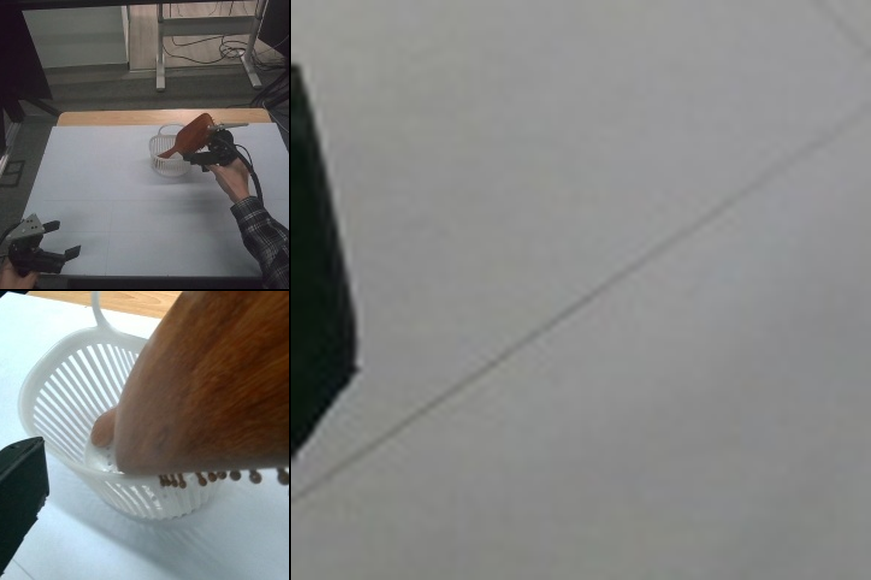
Depth difference? point (595, 79) vs. point (642, 446). In centimeters, please. Round it. Spell it out.
three centimetres

Give an estimate of the distance between point (417, 210) and point (732, 405). In centimeters, please. Round it. Spell it out.
six centimetres

Less than 11 centimetres between the lens and point (589, 399)?
no

What's the distance to point (389, 133) from the camera position, in centimeters? Round it. Spell it out.
twenty-one centimetres

In three-dimensional space, how far apart are point (595, 79) and point (512, 494), in centimeters? Round it. Spell it out.
seven centimetres

is point (732, 405) closer than 8 centimetres to the camera
no

dist point (642, 446) to point (589, 399), in centimeters? Round it. Spell it out.
one centimetre

